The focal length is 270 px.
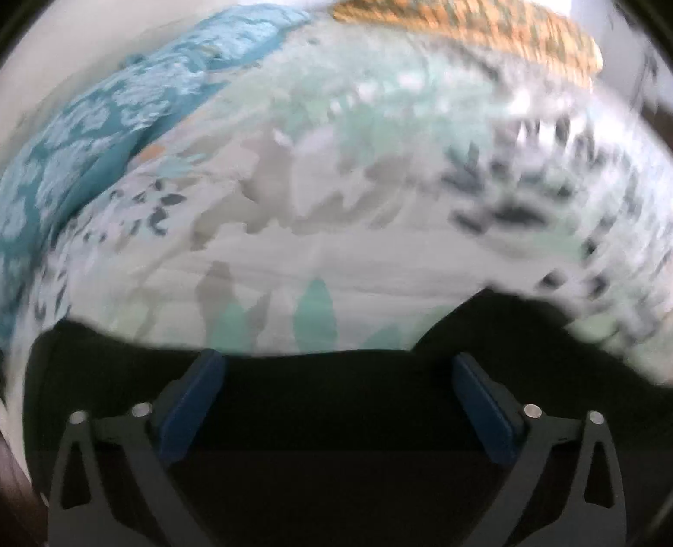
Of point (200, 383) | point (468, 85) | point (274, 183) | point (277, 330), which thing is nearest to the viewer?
point (200, 383)

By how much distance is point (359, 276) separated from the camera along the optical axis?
15.8 cm

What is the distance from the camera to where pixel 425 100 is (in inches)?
10.98

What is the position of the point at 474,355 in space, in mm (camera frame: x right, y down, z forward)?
(64, 38, 107)

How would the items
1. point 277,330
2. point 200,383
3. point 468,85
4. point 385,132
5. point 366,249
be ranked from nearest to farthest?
point 200,383 → point 277,330 → point 366,249 → point 385,132 → point 468,85

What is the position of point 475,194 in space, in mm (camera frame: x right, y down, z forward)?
(116, -66, 194)

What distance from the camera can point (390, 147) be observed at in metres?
0.227

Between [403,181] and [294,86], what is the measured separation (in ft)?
0.842

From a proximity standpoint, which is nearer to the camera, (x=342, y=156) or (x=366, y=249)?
(x=366, y=249)

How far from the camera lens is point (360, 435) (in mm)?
89

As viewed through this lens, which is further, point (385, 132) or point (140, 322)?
point (385, 132)

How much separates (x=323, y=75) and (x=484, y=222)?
34.2 cm

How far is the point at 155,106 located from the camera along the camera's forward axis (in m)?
0.286

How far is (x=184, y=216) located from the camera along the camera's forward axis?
0.665ft

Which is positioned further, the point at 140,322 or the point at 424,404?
the point at 140,322

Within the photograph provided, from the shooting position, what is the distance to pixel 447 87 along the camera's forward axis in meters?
0.305

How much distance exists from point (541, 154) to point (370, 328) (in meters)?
0.302

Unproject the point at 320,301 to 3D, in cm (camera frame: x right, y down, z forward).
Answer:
(-0.9, 1.6, 15.0)

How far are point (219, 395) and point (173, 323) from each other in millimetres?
72

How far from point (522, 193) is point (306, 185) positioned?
19.6 cm

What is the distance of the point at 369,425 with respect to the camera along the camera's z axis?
0.300 feet

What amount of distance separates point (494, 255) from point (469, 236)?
0.91 inches

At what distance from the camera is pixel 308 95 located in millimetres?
294
